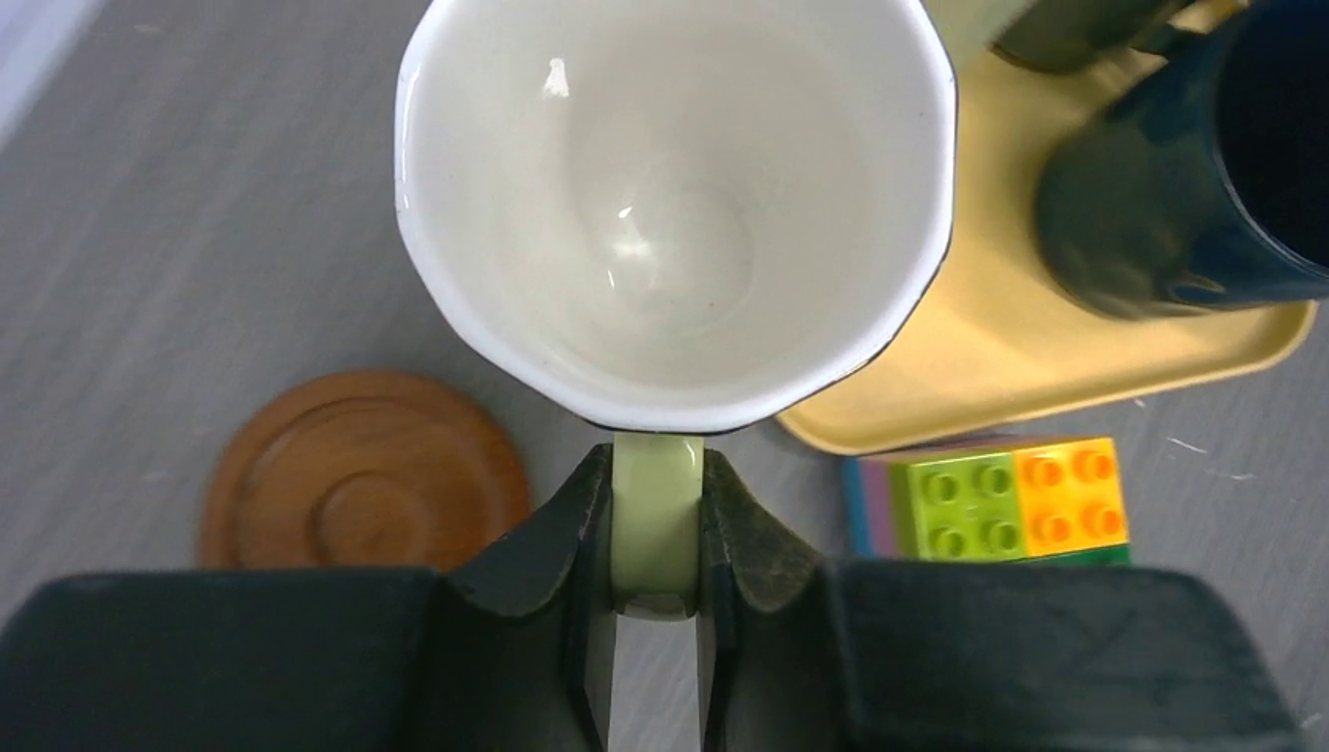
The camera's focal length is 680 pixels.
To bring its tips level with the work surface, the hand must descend 3.8 inches.
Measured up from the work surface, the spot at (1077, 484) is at 2.2 inches.
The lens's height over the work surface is 9.7 inches.
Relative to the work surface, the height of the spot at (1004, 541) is 2.3 inches.
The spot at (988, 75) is 0.0 inches above the work surface.
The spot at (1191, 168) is 3.1 inches above the work surface.
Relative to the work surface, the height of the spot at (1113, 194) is 1.8 inches.
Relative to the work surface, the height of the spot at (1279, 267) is 3.3 inches.
